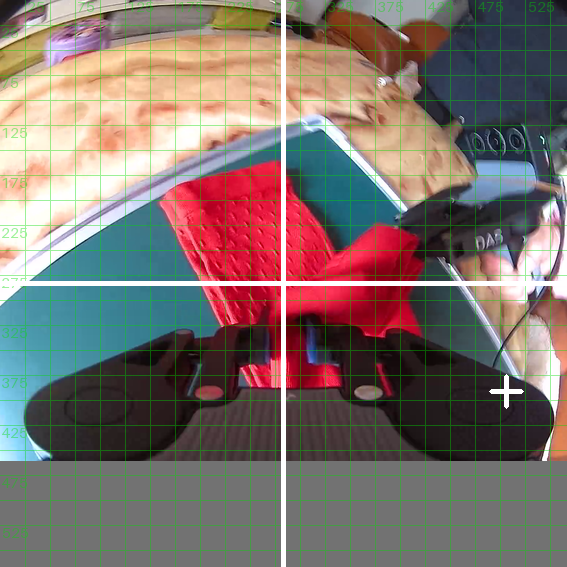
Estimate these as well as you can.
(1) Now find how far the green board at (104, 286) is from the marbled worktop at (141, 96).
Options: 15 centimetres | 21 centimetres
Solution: 21 centimetres
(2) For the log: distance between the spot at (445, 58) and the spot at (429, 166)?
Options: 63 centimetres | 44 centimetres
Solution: 44 centimetres
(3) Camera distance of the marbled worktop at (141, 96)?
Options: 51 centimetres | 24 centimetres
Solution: 24 centimetres
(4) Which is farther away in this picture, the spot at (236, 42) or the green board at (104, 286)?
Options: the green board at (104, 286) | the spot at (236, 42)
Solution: the spot at (236, 42)
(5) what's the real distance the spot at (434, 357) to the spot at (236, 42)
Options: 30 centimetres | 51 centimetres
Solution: 51 centimetres
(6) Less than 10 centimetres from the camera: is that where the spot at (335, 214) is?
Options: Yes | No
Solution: No
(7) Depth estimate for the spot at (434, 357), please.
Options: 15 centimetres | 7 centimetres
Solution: 7 centimetres
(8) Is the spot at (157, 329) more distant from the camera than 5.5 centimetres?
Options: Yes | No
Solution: Yes
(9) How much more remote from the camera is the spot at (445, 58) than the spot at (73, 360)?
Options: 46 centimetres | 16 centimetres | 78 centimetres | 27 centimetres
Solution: 46 centimetres
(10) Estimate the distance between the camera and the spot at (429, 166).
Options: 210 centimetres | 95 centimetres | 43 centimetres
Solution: 43 centimetres
